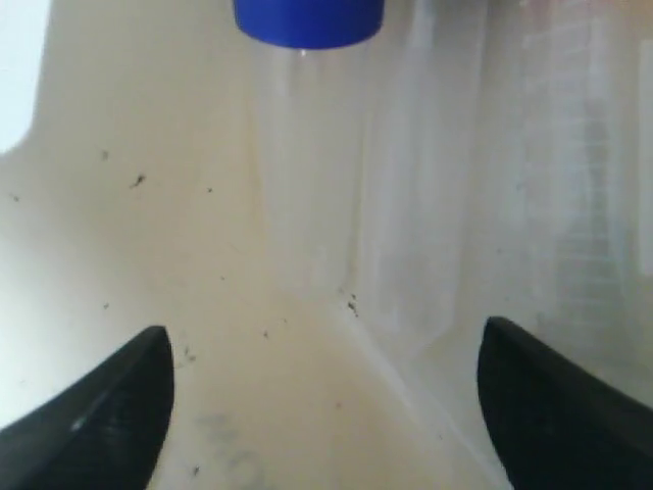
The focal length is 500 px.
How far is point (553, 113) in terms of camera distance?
0.128 m

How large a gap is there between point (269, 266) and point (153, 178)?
0.056m

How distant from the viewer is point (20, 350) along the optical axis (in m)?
0.126

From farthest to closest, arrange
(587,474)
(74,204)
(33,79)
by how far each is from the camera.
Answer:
(74,204) > (33,79) > (587,474)

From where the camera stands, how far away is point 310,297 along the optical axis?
7.34 inches

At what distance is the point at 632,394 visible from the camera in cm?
12.5

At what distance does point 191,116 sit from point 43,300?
0.206 feet

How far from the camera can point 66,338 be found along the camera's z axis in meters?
0.134

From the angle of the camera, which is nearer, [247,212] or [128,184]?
[128,184]

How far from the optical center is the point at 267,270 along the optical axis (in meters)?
0.185

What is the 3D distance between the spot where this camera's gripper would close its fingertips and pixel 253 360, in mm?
49

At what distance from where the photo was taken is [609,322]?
12.6 cm

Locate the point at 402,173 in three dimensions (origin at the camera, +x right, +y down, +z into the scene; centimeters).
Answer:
(2.5, -1.6, 15.9)

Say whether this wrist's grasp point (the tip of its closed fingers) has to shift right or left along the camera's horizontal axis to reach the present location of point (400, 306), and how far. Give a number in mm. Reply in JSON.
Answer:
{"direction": "right", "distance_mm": 26}

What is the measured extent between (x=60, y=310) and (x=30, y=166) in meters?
0.039

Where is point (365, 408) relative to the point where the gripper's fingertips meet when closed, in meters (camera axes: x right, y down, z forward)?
(0.014, 0.030, 0.050)

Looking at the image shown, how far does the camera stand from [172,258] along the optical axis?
161mm

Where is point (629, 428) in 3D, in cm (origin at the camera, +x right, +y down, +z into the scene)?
(4.4, 3.0, 7.4)

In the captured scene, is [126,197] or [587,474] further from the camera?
[126,197]

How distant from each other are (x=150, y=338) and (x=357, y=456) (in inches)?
3.29

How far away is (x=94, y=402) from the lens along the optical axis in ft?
0.277

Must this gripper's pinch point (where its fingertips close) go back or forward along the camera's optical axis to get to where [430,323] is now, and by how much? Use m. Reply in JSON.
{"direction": "forward", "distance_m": 0.040}

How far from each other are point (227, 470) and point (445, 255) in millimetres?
86

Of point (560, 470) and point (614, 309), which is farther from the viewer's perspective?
point (614, 309)

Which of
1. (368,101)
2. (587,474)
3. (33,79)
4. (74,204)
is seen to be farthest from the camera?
(368,101)

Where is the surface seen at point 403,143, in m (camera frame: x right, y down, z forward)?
(0.025, -0.025, 0.157)

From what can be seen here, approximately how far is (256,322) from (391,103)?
85 millimetres
